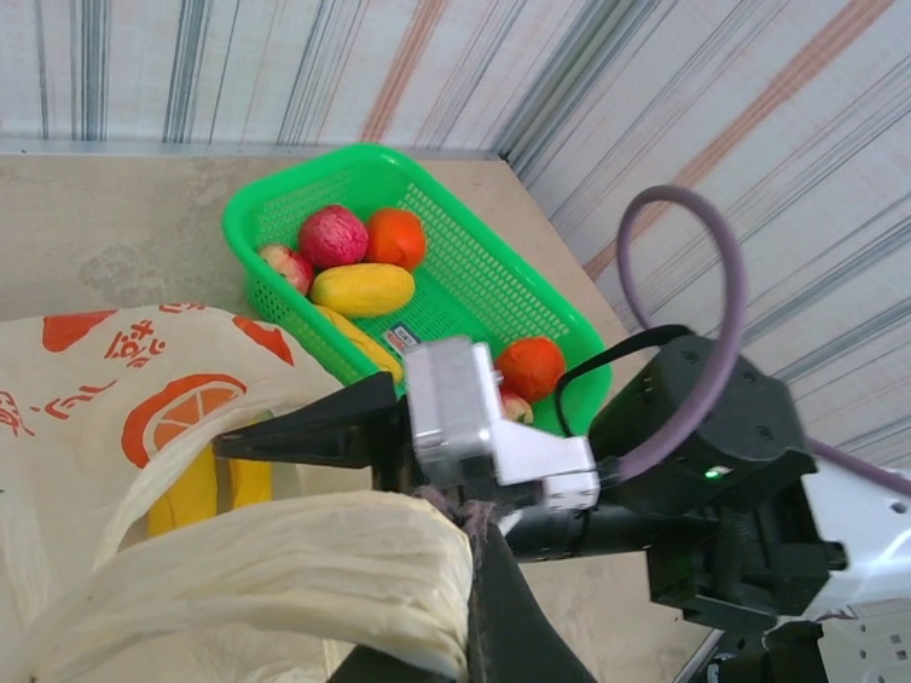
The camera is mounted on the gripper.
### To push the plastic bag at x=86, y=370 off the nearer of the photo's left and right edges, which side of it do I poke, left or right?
right

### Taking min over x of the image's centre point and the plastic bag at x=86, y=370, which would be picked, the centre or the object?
the object

